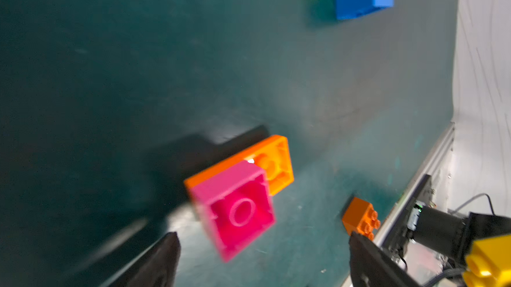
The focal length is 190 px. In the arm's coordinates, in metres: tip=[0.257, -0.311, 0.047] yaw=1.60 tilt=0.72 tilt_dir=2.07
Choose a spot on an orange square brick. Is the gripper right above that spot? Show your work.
Orange square brick: at (360, 221)
Where the gripper would land: (261, 240)
Gap right in the image: about 0.136 m
Gap up in the image: about -0.048 m, after correcting for the viewing angle (in raw pixels, the point is above the landing spot)
Image right, in the arm's axes = (cos(yaw), sin(yaw)) = (cos(1.60), sin(1.60)) = (-0.029, 1.000)
Image up, in the arm's axes = (-sin(yaw), cos(yaw)) = (-1.000, -0.029)
Move = gap right * image right + gap up * image up = 0.136 * (-0.029, 1.000) + (-0.048) * (-1.000, -0.029) = (0.044, 0.137) m
New position = tip + move = (0.257, -0.311) + (0.044, 0.137) = (0.301, -0.174) m
Distance to move = sqrt(0.044^2 + 0.137^2) = 0.144 m
Lined up (within 0.02 m)? 0.144 >= 0.02, so no
